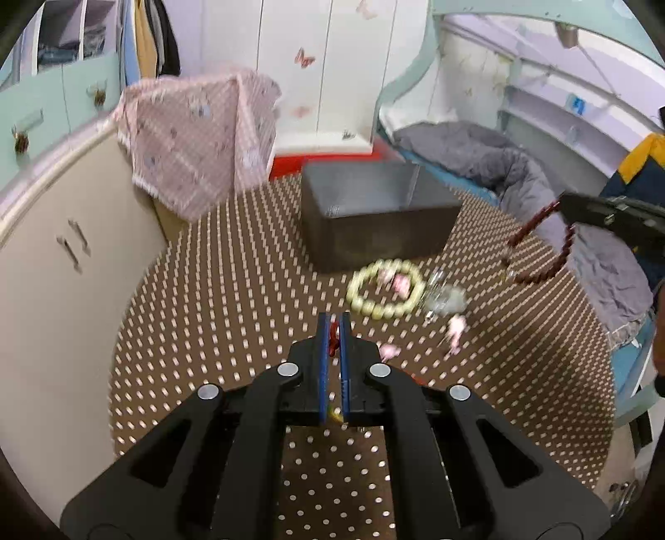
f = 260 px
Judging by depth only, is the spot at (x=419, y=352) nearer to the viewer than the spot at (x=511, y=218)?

yes

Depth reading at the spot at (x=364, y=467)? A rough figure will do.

That's 12 centimeters.

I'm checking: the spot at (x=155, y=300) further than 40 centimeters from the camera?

no

